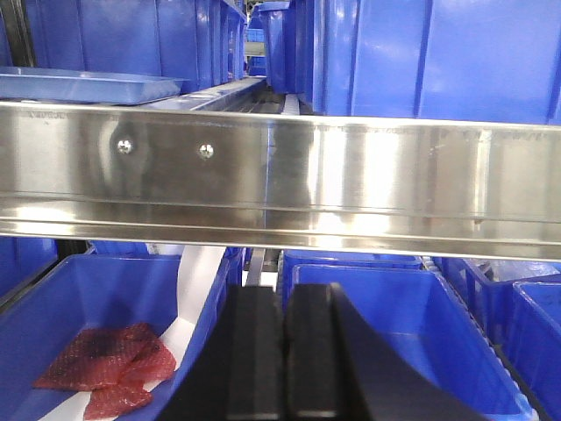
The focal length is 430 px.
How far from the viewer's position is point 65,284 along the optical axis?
885 millimetres

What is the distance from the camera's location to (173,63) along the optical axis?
71.5cm

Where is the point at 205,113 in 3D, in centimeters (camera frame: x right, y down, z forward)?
(-4.9, -5.5, 29.0)

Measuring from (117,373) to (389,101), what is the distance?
2.259ft

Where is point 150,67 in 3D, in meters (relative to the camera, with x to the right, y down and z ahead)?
(-0.212, -0.211, 0.718)

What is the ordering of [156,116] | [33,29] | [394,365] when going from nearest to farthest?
[394,365]
[156,116]
[33,29]

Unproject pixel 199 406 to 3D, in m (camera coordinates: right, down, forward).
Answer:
(-0.013, 0.034, 0.071)

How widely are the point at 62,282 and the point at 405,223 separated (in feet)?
2.588

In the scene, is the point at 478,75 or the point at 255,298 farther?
the point at 478,75

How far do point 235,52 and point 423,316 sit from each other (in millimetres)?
742

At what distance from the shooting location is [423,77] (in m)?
0.376

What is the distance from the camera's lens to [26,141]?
29.5 cm

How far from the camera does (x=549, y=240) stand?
31.1cm

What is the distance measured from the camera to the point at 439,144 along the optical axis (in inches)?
11.50

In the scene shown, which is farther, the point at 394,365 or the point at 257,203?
the point at 257,203

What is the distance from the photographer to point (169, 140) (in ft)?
0.959

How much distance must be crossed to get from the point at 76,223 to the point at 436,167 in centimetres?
25.6

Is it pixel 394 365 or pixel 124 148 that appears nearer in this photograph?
pixel 394 365

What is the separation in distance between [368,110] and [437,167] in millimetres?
112

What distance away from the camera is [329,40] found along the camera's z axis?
378 millimetres

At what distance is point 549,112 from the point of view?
383 mm

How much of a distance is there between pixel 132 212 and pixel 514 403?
0.589 meters

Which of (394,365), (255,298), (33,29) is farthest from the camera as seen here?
(33,29)
